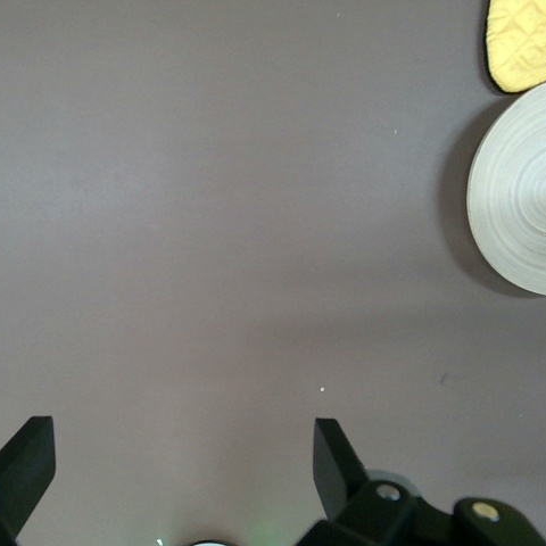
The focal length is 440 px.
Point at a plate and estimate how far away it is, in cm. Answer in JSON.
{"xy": [520, 181], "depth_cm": 61.9}
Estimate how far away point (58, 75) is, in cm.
61.1
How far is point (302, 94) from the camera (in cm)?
61.7
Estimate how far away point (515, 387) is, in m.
0.677
